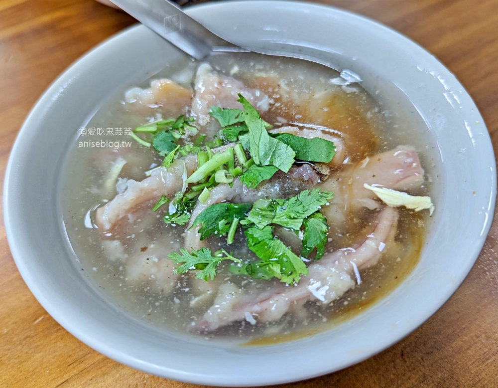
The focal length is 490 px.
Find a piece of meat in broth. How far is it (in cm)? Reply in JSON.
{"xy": [309, 286], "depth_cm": 14.8}
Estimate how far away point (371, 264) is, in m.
0.152
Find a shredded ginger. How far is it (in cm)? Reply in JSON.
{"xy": [402, 199], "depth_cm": 15.9}
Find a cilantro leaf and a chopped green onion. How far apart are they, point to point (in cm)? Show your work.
Cilantro leaf: pixel (289, 209), depth ~ 15.2 cm
Chopped green onion: pixel (209, 166), depth ~ 16.2 cm
Gap in the image plane ~ 2.9 cm
Depth gap = 16.2 - 15.2 = 1.0 cm
Straight-line distance = sqrt(gap in the image plane**2 + depth gap**2) = sqrt(2.9**2 + 1.0**2) = 3.1 cm
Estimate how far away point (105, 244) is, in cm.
16.1
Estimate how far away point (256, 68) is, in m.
0.198
